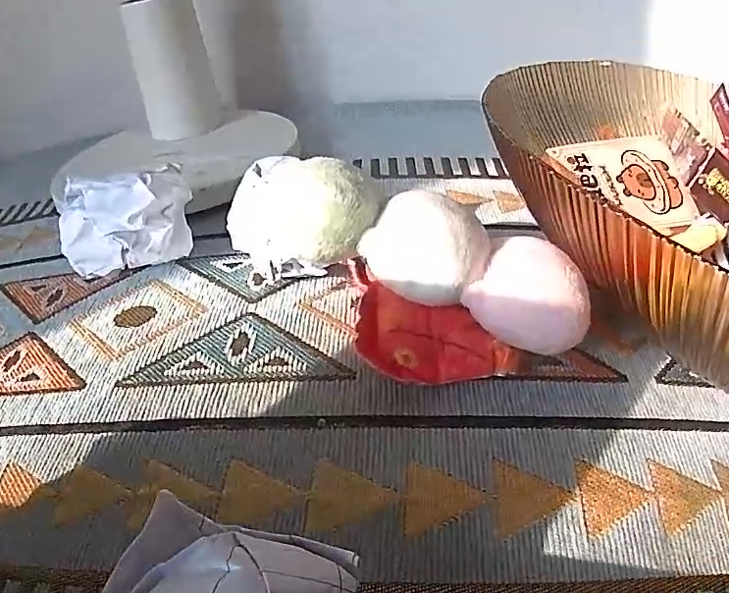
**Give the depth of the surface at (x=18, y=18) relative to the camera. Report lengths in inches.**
15.3 inches.

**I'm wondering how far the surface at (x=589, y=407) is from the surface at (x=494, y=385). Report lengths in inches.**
1.3 inches.

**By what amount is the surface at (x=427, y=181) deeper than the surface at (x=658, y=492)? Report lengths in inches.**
6.9 inches.

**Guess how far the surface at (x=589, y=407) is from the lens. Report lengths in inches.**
7.7 inches.

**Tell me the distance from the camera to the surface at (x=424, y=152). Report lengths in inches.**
14.7 inches.

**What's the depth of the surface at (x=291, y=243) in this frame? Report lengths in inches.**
7.7 inches.

